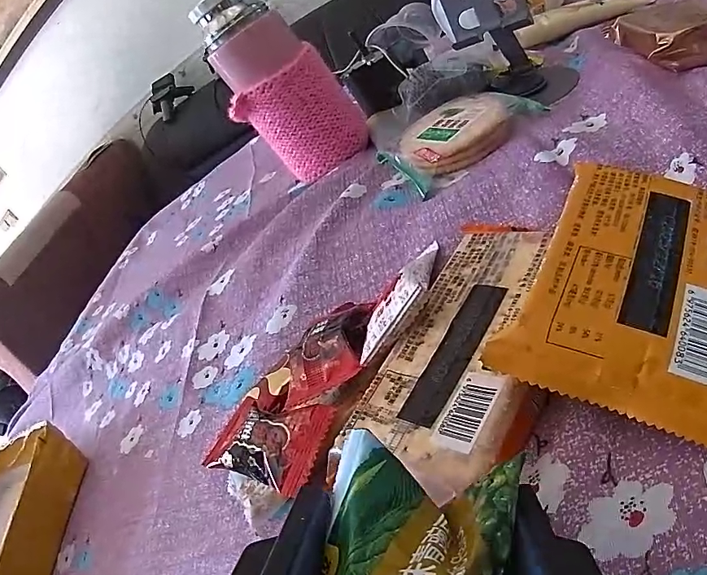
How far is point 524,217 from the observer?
229mm

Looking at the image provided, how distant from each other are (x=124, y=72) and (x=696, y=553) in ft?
7.075

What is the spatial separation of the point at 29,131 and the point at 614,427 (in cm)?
255.9

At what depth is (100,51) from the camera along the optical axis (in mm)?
1678

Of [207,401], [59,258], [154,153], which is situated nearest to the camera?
[207,401]

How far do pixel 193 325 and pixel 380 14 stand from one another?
1.063 metres

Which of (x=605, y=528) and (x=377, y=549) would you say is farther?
(x=605, y=528)

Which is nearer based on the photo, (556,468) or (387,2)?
(556,468)

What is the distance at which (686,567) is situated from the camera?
9.0 centimetres

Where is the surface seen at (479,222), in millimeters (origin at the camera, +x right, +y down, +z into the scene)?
(62, -33, 244)

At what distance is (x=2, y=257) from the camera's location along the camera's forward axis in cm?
133.6

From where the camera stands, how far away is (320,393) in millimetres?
191

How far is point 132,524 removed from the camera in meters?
0.244

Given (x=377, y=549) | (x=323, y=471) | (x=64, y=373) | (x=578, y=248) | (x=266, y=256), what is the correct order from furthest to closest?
(x=64, y=373) > (x=266, y=256) > (x=323, y=471) > (x=578, y=248) > (x=377, y=549)

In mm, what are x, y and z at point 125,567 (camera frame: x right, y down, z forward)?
(-129, 144, 221)

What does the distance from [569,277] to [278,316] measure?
0.599 feet

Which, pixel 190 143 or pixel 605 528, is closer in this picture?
pixel 605 528

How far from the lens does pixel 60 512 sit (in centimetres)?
29.0

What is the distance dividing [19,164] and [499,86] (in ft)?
8.262

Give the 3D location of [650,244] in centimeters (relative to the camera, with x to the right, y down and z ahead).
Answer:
(9.1, -1.6, 13.6)

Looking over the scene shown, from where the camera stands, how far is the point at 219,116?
5.049 feet

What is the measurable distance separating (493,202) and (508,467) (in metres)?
0.176

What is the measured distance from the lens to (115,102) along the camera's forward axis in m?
1.830
